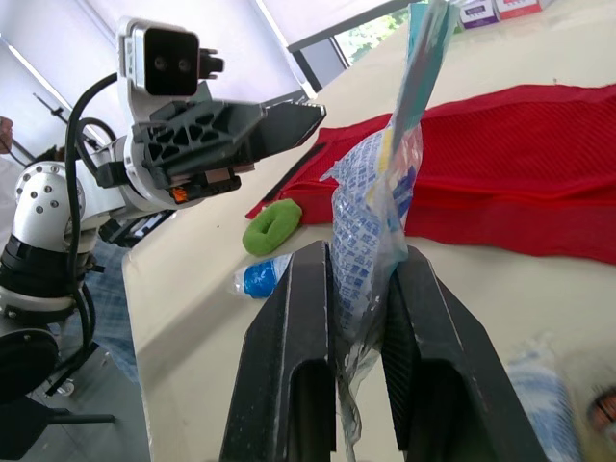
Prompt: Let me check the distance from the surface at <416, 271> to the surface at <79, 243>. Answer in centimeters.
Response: 30

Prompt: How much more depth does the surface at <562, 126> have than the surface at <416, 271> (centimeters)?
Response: 19

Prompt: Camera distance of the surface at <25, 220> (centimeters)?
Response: 28

